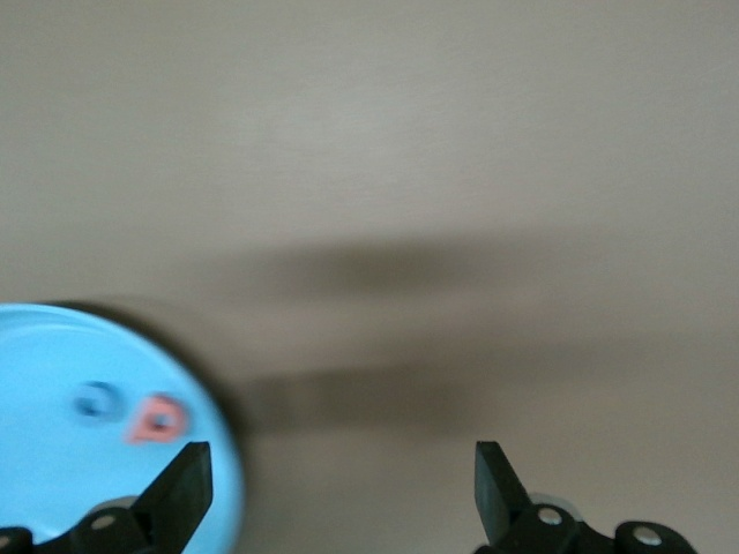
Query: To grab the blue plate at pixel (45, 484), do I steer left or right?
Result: left
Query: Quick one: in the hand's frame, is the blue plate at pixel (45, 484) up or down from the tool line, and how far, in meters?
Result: down: 0.061
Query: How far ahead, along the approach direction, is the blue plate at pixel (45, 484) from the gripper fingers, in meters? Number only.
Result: 0.084
